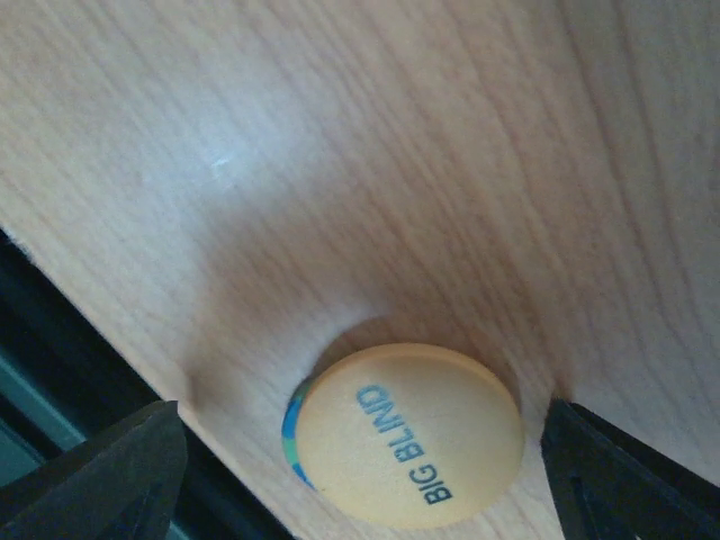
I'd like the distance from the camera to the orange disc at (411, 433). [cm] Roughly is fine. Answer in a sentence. From the viewpoint of this photo, the orange disc at (411, 433) is 9 cm away.
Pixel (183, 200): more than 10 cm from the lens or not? No
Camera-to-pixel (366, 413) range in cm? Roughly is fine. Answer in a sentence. Pixel (366, 413) appears at a camera distance of 9 cm.
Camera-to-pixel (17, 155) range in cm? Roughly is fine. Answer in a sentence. The z-distance from the camera to pixel (17, 155) is 8 cm.
